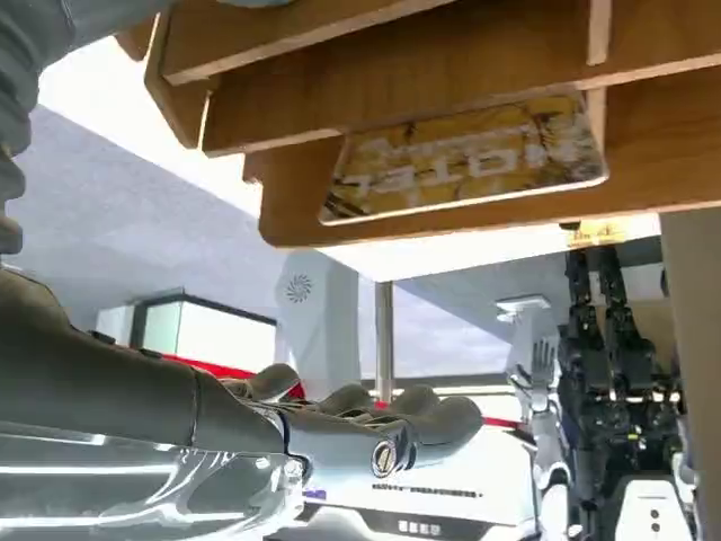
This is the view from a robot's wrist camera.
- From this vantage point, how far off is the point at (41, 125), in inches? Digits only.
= 63.7
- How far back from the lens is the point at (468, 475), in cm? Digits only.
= 742.2
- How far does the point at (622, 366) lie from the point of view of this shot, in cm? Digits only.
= 194.1
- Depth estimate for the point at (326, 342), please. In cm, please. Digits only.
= 141.5
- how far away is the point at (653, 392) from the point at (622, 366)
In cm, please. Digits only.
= 14.7
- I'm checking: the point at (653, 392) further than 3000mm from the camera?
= no
